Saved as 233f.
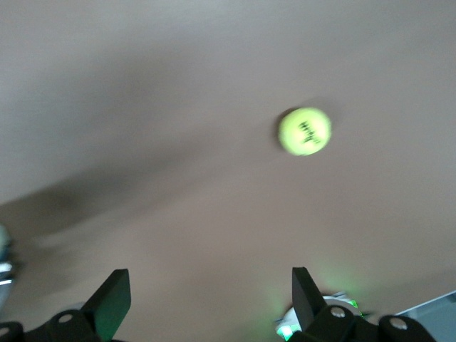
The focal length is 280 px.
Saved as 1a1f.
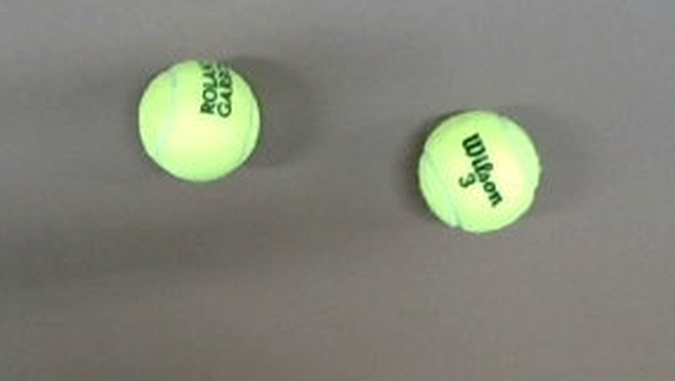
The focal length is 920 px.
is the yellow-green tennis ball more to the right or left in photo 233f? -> right
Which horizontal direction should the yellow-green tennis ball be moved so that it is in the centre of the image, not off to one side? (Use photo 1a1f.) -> right
